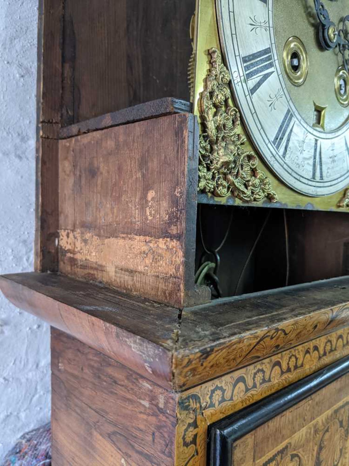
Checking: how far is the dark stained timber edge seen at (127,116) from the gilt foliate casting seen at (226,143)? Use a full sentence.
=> A string stretched from the dark stained timber edge seen at (127,116) to the gilt foliate casting seen at (226,143) would measure 6.4cm.
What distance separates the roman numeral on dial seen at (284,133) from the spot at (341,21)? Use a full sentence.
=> The distance from the roman numeral on dial seen at (284,133) to the spot at (341,21) is 13.2cm.
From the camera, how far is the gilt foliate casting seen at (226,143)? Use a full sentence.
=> The distance between the lens and the gilt foliate casting seen at (226,143) is 37.8cm.
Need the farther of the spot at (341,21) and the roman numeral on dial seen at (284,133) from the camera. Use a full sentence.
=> Of the spot at (341,21) and the roman numeral on dial seen at (284,133), the one with the larger depth is the spot at (341,21).
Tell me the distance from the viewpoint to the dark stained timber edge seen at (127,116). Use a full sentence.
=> From the lens, the dark stained timber edge seen at (127,116) is about 37.9cm away.
